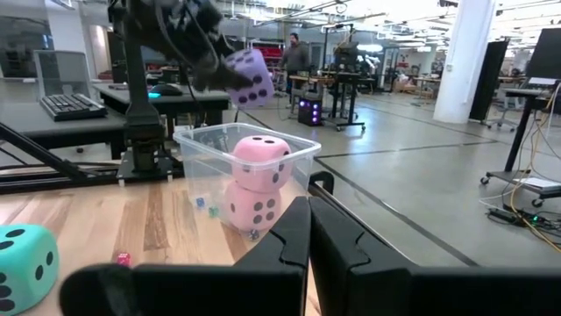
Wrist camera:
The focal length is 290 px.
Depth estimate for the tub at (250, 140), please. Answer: 0.49 meters
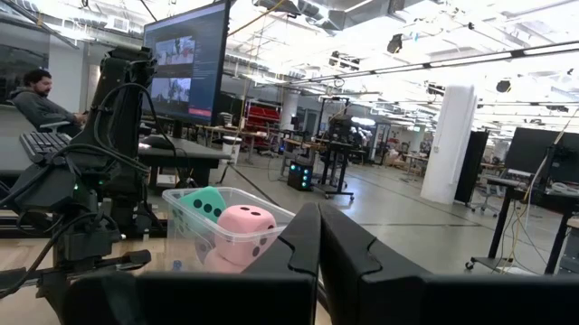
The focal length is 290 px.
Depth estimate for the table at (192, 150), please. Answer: 1.20 meters
